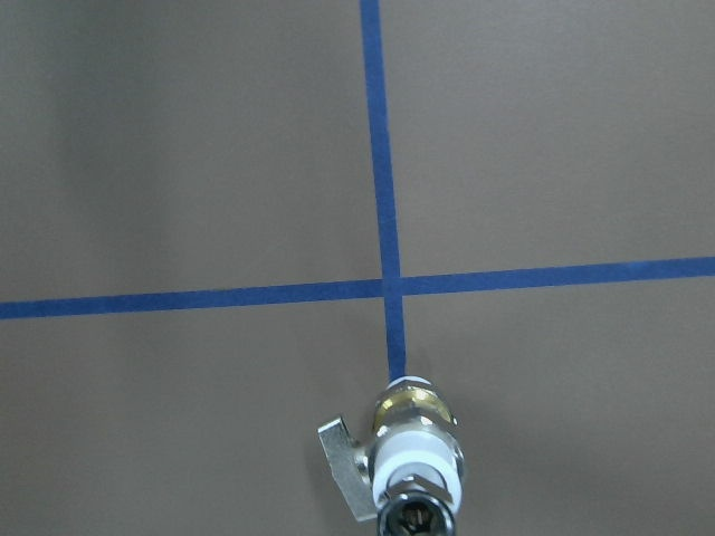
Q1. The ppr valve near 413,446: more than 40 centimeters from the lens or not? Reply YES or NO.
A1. NO.

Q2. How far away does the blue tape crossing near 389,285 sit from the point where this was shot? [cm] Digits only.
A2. 28.3

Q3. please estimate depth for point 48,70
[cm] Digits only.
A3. 28.9

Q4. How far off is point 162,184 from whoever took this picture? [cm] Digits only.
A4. 28.9

